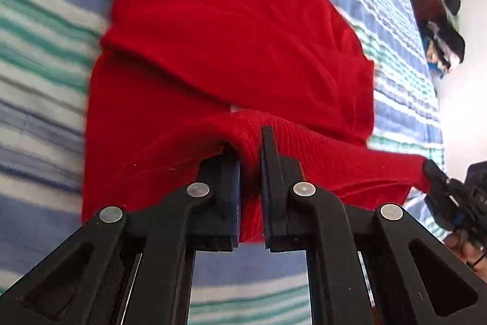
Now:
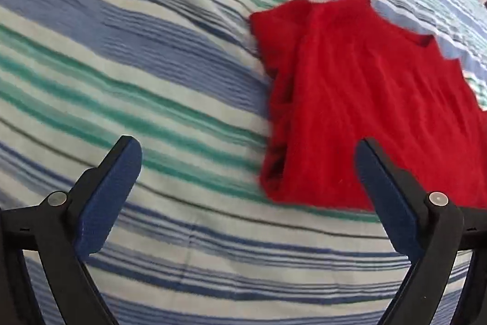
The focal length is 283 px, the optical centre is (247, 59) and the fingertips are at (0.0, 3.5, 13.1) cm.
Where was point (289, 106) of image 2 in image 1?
[129, 11]
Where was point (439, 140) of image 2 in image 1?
[300, 74]
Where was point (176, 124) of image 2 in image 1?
[25, 20]
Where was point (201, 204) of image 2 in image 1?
[39, 93]
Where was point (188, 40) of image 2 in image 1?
out of view
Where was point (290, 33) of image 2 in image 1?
out of view
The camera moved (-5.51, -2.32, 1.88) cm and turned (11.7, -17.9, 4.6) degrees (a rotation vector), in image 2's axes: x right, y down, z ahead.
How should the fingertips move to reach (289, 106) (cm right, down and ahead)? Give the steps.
Match in image 1: (129, 11)
Lens distortion: too large to triangulate
Depth by eye ≈ 20.2 cm
Right of the camera = (x - centre x) * depth / focal length = (289 - 247) * 20.2 / 283 = 3.0 cm
Down from the camera = (y - centre y) * depth / focal length = (106 - 59) * 20.2 / 283 = 3.4 cm
From the fingertips = (right, down, depth) - fingertips = (3.0, 3.4, 20.2) - (0.0, 3.5, 13.1) = (3.0, -0.1, 7.1) cm
Between the fingers? no
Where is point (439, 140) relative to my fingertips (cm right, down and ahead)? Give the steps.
Match in image 1: (300, 74)
Lens distortion: too large to triangulate
Depth by eye ≈ 25.6 cm
Right of the camera ≈ 21.7 cm
Down from the camera ≈ 9.1 cm
From the fingertips = (right, down, depth) - fingertips = (21.7, 9.1, 25.6) - (0.0, 3.5, 13.1) = (21.7, 5.6, 12.5) cm
Between the fingers? no
